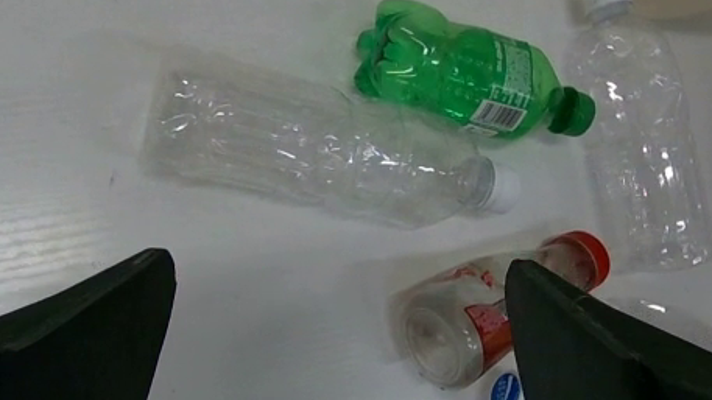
**Which way would a fan aimed from the white-capped bottle located at <647, 182> at the green bottle located at <480, 78> push the air, left or right as seen by the camera?**
left

**Shove the green bottle located at <480, 78> away from the white-capped bottle located at <647, 182>: does it go right or left in this picture?**
left

